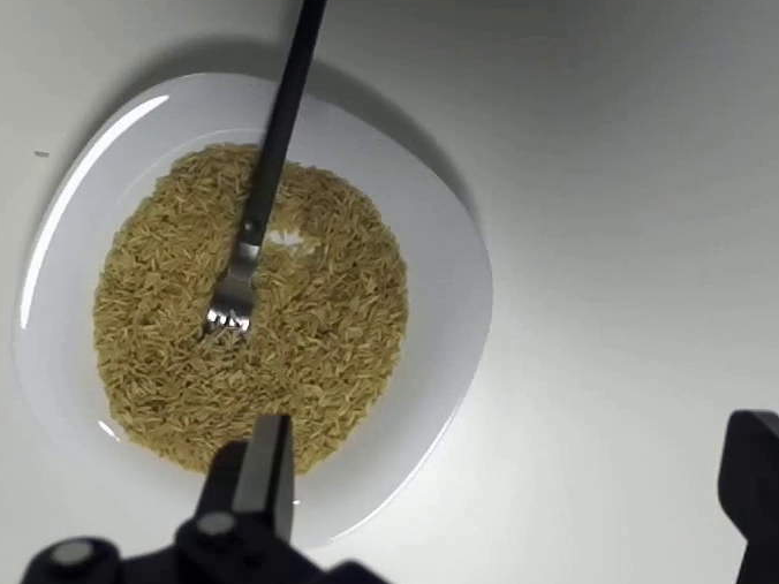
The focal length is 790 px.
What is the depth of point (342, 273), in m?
0.386
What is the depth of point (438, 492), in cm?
42.6
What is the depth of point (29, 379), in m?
0.413
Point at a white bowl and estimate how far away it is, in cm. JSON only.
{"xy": [196, 111], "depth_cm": 35.9}
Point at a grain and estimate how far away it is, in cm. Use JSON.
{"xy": [191, 381], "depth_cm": 40.3}
